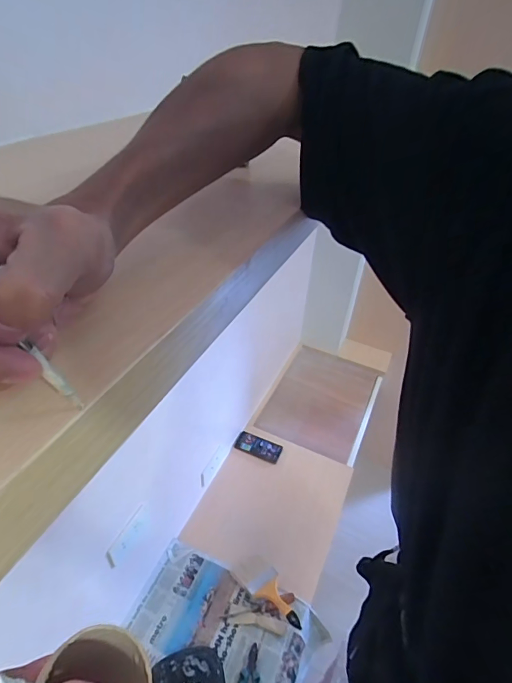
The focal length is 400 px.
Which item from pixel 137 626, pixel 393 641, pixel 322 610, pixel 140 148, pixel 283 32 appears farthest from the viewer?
pixel 322 610

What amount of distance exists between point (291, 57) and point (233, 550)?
129.5 centimetres

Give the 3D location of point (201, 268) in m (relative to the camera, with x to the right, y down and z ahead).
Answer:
(-0.036, -0.048, 0.261)

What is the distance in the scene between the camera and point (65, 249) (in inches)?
5.27

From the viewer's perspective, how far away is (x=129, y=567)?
1.07 meters

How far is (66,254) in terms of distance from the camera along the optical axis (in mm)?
134

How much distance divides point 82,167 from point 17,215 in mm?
279

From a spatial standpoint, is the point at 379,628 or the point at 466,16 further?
the point at 466,16

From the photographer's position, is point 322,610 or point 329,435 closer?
point 329,435

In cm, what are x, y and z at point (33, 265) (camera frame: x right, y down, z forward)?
(-7.0, -2.4, 12.5)

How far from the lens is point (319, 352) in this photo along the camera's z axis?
5.922ft

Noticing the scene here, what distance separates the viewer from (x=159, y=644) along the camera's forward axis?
95.5cm

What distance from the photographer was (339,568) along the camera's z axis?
1745 mm

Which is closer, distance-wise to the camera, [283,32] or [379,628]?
[379,628]

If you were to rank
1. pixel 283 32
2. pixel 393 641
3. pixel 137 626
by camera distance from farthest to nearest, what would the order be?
pixel 283 32 > pixel 137 626 > pixel 393 641

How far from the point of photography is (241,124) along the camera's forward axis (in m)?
0.28

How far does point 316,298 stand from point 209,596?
110.2 centimetres

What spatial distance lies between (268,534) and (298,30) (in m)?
1.62

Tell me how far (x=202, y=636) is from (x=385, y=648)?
733 millimetres

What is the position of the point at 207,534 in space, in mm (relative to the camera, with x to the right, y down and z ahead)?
(-154, 608, 1253)

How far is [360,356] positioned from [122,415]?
1641 millimetres

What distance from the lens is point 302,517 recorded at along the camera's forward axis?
1.33 meters

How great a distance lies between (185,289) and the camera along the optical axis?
0.24 meters
